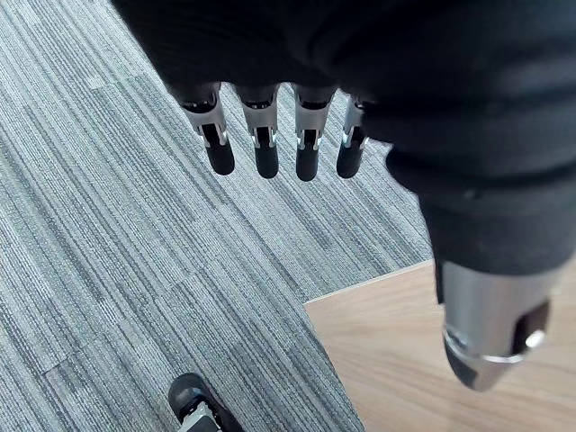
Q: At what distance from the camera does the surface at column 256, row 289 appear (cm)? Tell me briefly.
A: The camera is 53.2 centimeters from the surface at column 256, row 289.
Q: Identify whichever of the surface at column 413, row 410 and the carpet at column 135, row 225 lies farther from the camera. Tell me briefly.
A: The carpet at column 135, row 225.
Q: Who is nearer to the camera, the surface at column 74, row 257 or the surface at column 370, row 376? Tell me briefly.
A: The surface at column 370, row 376 is closest.
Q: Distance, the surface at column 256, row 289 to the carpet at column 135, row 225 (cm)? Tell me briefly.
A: About 25.8 centimeters, straight-line.
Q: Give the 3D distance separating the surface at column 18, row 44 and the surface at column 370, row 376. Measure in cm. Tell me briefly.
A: Straight line: 92.3 centimeters.
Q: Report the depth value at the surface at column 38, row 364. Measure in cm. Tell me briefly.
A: The camera is 40.9 centimeters from the surface at column 38, row 364.
